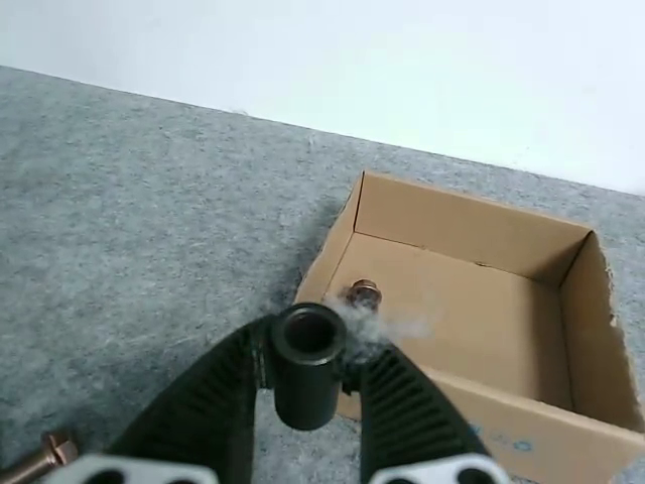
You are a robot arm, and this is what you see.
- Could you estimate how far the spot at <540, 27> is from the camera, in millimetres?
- 379 millimetres or so.
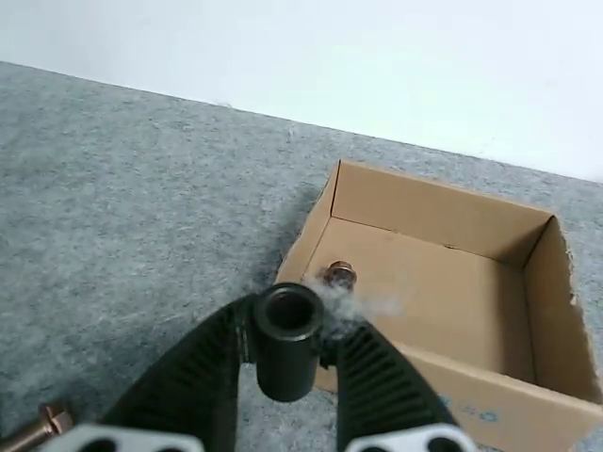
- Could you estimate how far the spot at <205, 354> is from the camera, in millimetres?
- 97 millimetres or so.
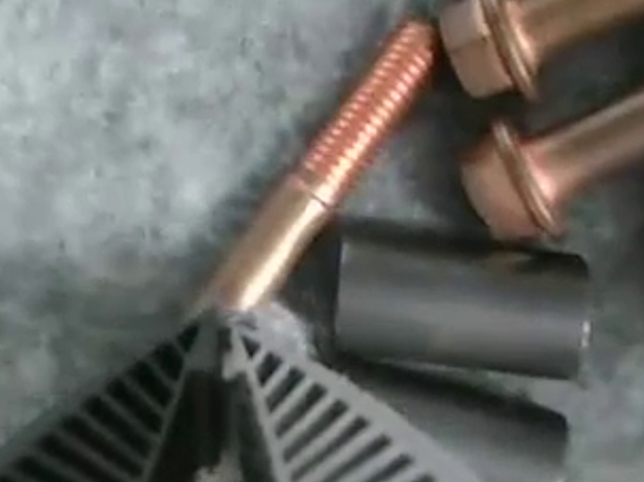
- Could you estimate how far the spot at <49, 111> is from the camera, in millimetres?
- 146 millimetres or so.
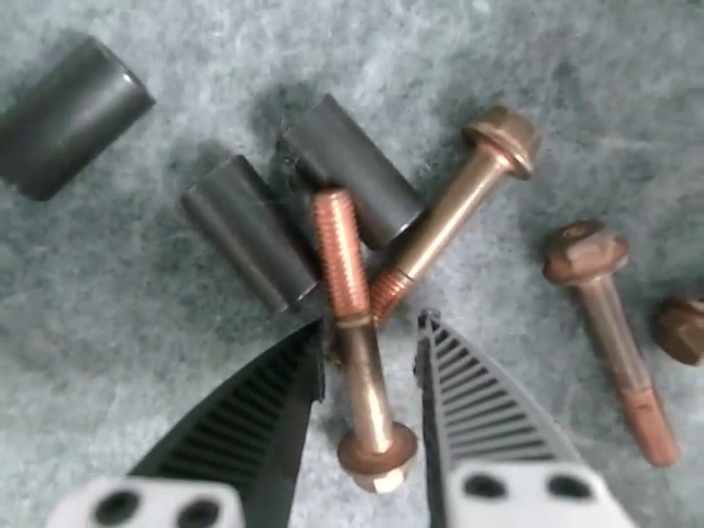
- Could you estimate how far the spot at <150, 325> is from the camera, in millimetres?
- 126 millimetres or so.
